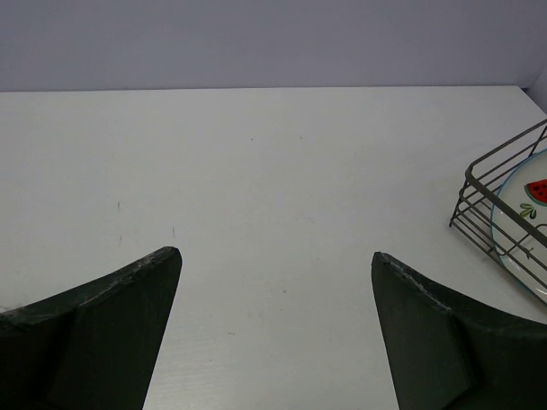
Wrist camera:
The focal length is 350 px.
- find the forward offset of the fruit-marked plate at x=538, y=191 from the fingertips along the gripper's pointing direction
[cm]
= 21.2
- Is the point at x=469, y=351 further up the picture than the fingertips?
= no
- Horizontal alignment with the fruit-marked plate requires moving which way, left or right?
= right
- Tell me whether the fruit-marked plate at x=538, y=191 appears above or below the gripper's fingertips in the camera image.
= above
